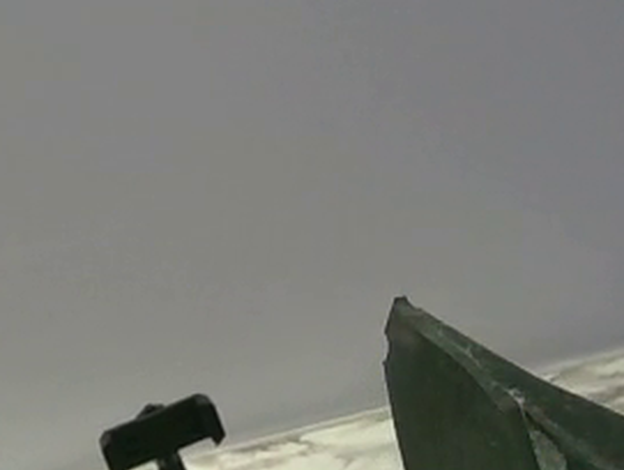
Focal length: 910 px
How far does the camera sit from the point at (339, 411)? Roughly is fine.
85 cm
How far does the camera sit from the point at (491, 178)? Roughly is fine.
76 cm
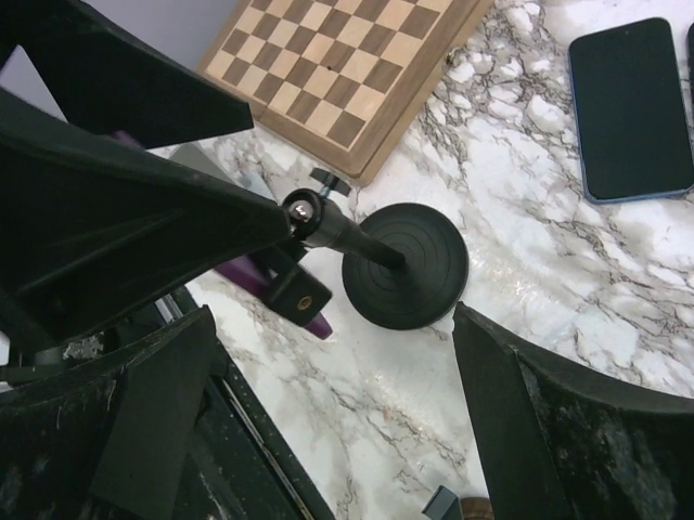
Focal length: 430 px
How far does the camera sit from the point at (408, 423)? Roughly is fine.
35 cm
How far does the camera sit from the point at (414, 373)? Roughly is fine.
36 cm
